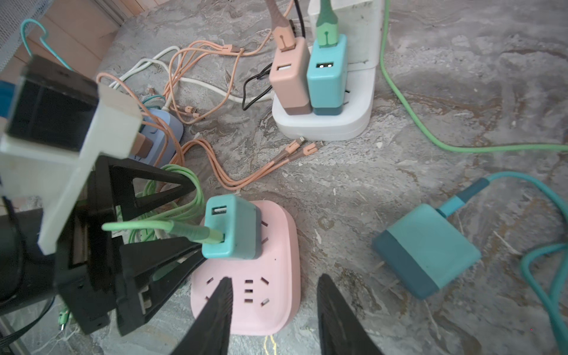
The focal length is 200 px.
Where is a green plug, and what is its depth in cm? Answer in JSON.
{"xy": [326, 25], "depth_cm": 13.5}
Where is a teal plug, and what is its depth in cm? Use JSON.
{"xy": [231, 215], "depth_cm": 13.5}
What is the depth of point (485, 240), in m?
0.138
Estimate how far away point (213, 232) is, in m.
0.125
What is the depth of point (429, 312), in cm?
13.7
